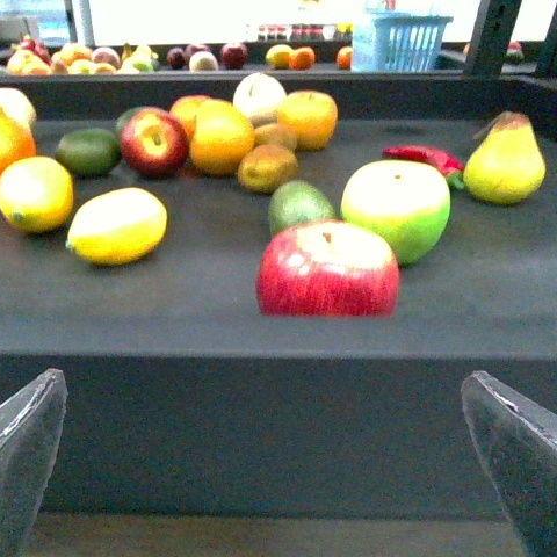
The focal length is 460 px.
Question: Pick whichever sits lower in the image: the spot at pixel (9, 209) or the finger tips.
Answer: In the image, the finger tips appear lower than the spot at pixel (9, 209).

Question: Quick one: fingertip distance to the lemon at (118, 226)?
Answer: 11.4 in away.

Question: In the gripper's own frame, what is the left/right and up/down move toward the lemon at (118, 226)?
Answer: Go 3.6 in left and 3.0 in down.

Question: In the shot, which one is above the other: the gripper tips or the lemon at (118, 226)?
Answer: The lemon at (118, 226) appears above the gripper tips in the shot.

